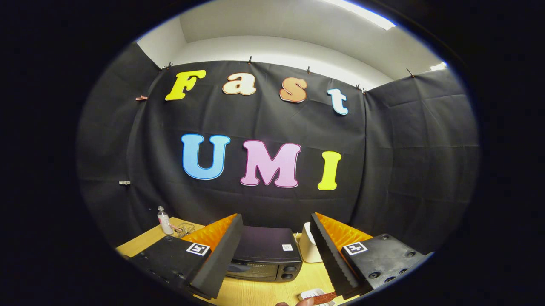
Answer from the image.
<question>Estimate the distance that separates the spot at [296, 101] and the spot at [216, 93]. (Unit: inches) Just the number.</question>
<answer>22.3</answer>
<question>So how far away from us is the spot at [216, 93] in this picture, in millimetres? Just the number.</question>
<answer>797</answer>
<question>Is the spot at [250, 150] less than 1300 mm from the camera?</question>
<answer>Yep</answer>
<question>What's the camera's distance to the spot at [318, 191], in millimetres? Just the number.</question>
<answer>870</answer>
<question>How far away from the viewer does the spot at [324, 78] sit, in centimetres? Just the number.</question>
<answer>98.2</answer>
